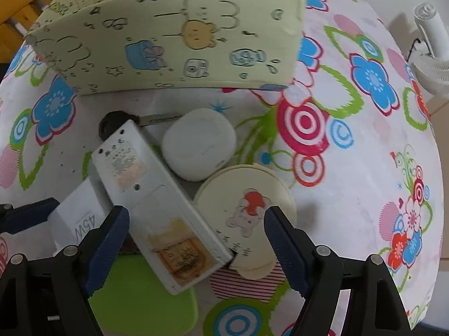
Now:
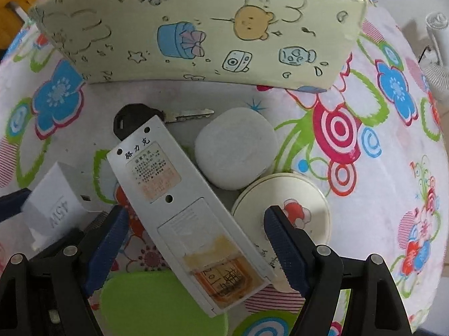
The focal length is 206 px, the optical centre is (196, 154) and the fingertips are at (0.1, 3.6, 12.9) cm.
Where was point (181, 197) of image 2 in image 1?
[146, 186]
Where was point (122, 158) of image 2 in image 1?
[102, 156]
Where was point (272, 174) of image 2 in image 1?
[232, 166]
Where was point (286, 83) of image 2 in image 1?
[246, 83]
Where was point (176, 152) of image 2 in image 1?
[143, 148]
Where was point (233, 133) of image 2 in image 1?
[194, 131]
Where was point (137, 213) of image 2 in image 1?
[113, 201]
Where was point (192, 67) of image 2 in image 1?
[160, 77]
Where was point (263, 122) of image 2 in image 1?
[221, 119]
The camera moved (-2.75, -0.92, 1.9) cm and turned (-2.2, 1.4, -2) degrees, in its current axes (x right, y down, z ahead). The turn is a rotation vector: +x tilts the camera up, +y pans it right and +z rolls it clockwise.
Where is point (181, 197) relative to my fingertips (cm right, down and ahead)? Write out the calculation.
Same point in image 1: (146, 186)
Lens distortion: small
Without the rotation = (146, 186) rotated by (2.2, -1.4, 2) degrees = (140, 176)
Disparity in x = 140 - 181 = -41 px
Pixels from centre = 140 - 196 = -56 px
Depth = (focal length × move right - pixels from centre × move ahead) / disparity = (206 × (-2.75) - (-56) × 1.9) / (-41) = (-566.5 - (-106.4)) / (-41) = -460.1 / (-41) = 11.2 cm
Right of the camera = (x - centre x) × depth / focal length = (181 - 196) × 11.2 / 206 = -0.8 cm
Down from the camera = (y - centre y) × depth / focal length = (197 - 154) × 11.2 / 206 = 2.3 cm
Offset = (right, down, depth) - fingertips = (-0.8, 2.3, 11.2) - (0.1, 3.6, 12.9) = (-0.9, -1.3, -1.7) cm
Between the fingers? maybe
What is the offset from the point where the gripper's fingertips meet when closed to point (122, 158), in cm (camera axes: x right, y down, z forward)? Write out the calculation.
Same point in image 1: (102, 156)
Lens distortion: too large to triangulate
Estimated depth ≈ 12.4 cm
Right of the camera ≈ -4.7 cm
Down from the camera ≈ 0.3 cm
Offset = (right, down, depth) - fingertips = (-4.7, 0.3, 12.4) - (0.1, 3.6, 12.9) = (-4.8, -3.3, -0.5) cm
Between the fingers? no
